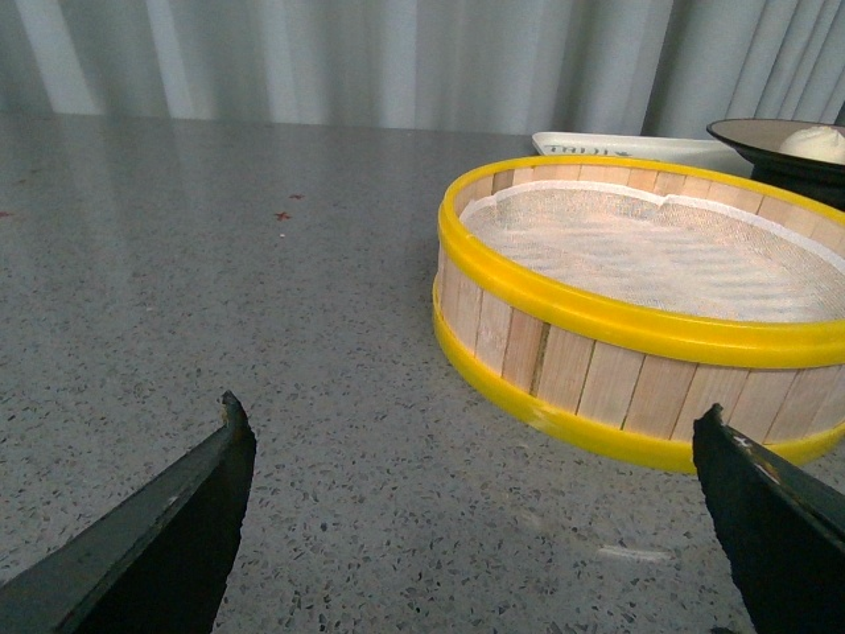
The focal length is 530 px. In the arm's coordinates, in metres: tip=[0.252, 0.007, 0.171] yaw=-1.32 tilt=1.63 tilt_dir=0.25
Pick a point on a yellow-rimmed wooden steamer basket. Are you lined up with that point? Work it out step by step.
Yellow-rimmed wooden steamer basket: pixel (611, 375)
Spot straight below the gripper: below the picture
Gap right in the picture ≈ 0.064 m
Gap up in the picture ≈ 0.085 m
Picture right, in the arm's axes = (cos(yaw), sin(yaw)) = (cos(-1.32), sin(-1.32)) = (0.248, -0.969)
Picture up, in the arm's axes = (-sin(yaw), cos(yaw)) = (0.969, 0.248)
Move = gap right * picture right + gap up * picture up = 0.064 * (0.248, -0.969) + 0.085 * (0.969, 0.248) = (0.098, -0.041) m
Goal = tip + move = (0.252, 0.007) + (0.098, -0.041) = (0.350, -0.034) m
Length of the move = sqrt(0.098^2 + (-0.041)^2) = 0.106 m
Lined up (within 0.02 m)? 0.106 >= 0.02, so no
